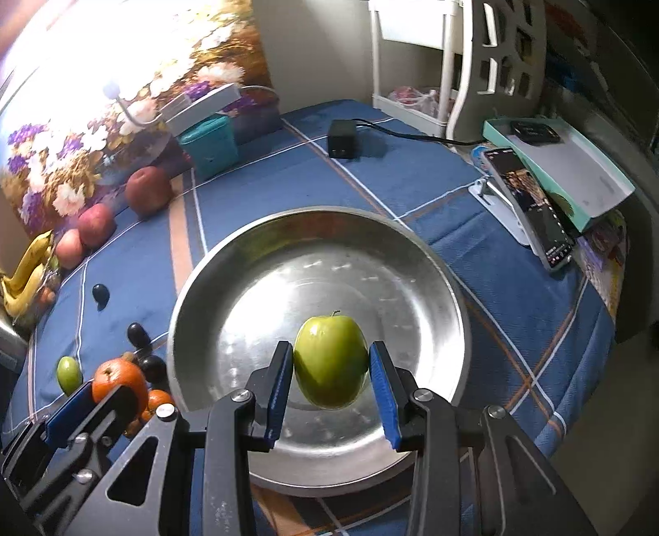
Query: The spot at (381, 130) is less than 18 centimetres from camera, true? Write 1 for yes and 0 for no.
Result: 0
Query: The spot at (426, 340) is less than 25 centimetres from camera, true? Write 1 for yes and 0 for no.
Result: 1
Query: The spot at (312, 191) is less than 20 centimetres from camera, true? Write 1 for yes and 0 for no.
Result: 0
